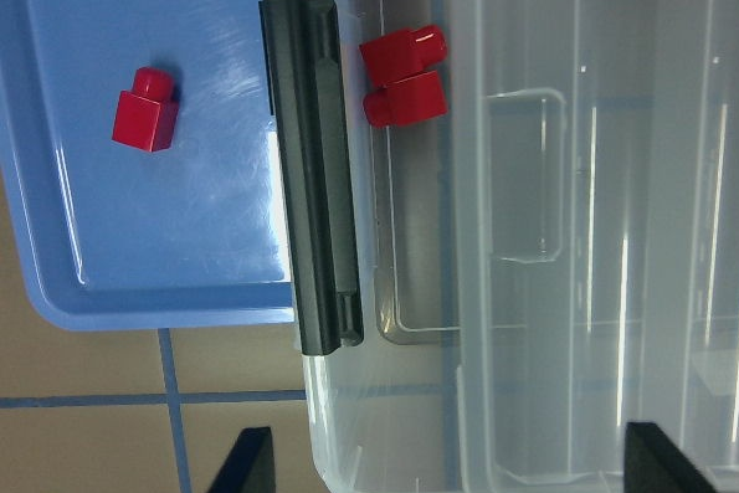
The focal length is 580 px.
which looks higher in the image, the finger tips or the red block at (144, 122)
In the image, the red block at (144, 122) appears higher than the finger tips.
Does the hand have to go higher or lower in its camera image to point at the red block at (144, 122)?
Shift up.
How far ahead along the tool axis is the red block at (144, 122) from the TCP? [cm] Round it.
That'd be 25 centimetres.
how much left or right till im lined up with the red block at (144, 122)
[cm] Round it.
It comes to 19 centimetres to the left.
